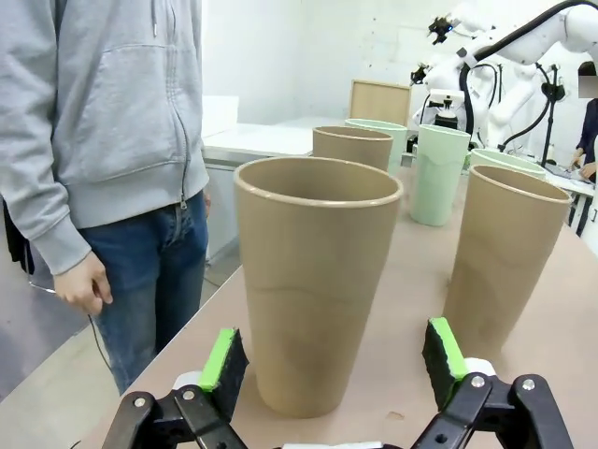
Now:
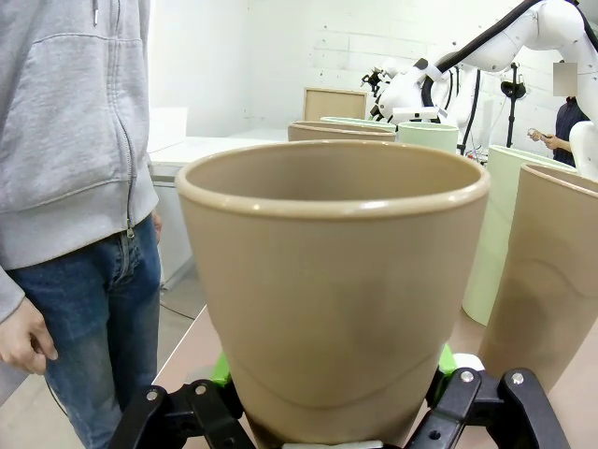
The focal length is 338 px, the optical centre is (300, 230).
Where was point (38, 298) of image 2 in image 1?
[102, 253]
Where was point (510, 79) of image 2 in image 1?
[551, 81]
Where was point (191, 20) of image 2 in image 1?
[242, 12]
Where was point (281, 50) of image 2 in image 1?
[331, 41]
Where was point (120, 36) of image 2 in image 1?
[176, 43]
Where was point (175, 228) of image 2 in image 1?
[222, 208]
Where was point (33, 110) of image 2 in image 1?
[105, 106]
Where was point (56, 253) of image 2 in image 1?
[120, 217]
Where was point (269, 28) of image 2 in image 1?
[320, 19]
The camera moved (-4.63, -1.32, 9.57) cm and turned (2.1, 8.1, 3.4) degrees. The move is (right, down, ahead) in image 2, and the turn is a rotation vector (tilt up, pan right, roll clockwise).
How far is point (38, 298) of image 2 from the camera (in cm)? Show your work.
Match in image 1: (102, 253)
Lens distortion: too large to triangulate
Depth by eye ≈ 35.1 cm
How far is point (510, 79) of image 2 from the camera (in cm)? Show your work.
Match in image 1: (551, 81)
Lens distortion: too large to triangulate
Depth by eye ≈ 170.0 cm
